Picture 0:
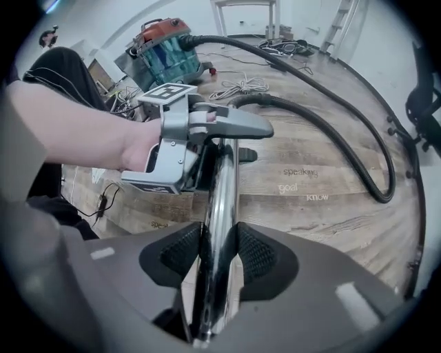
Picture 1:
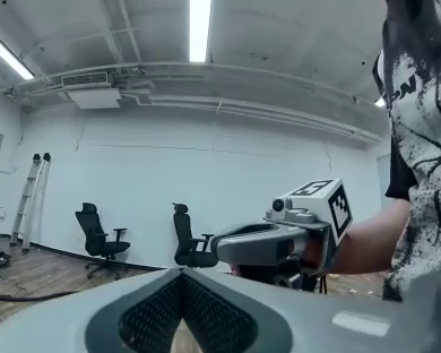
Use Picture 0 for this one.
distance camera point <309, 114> 12.3 in
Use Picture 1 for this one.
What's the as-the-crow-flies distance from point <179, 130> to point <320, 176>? 112.8 in
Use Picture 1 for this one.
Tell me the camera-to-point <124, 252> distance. 92.1 in
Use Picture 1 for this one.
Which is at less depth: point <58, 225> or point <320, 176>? Point <58, 225>
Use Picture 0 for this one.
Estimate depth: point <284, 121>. 13.4 in
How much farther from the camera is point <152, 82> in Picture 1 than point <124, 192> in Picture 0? 80.7 in
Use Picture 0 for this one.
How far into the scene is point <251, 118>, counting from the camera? 4.6 in
